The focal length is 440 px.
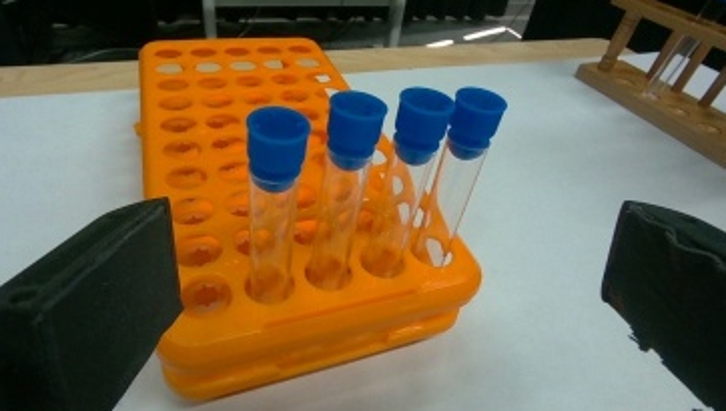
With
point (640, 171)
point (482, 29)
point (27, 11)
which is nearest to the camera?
point (640, 171)

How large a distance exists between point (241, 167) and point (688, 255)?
0.591ft

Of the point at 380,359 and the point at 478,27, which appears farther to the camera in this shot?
the point at 478,27

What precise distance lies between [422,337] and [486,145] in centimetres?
9.1

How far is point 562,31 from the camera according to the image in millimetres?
1375

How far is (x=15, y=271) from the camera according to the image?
0.657 ft

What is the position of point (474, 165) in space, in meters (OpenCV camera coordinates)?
(0.038, -0.014, 0.150)

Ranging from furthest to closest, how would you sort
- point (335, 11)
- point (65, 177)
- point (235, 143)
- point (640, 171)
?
point (335, 11) → point (640, 171) → point (65, 177) → point (235, 143)

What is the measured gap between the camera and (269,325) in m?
0.146

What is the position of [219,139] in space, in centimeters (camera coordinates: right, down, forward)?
(-7.4, -3.4, 22.1)

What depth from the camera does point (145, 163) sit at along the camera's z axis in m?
0.198

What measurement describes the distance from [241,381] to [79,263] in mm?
115

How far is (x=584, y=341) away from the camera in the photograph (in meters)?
0.218

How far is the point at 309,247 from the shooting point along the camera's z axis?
17.4cm

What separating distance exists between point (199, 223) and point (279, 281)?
5.0cm

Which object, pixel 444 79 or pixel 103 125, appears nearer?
pixel 103 125

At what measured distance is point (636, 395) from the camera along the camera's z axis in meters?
0.200

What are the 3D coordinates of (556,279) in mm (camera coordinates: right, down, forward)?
(108, 41, 246)

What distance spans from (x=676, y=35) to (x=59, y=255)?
528 millimetres

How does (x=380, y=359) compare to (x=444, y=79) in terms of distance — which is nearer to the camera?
(x=380, y=359)

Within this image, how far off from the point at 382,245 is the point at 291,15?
86.37 inches

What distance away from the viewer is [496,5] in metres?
2.517

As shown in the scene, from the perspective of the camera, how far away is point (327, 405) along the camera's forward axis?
0.578 feet
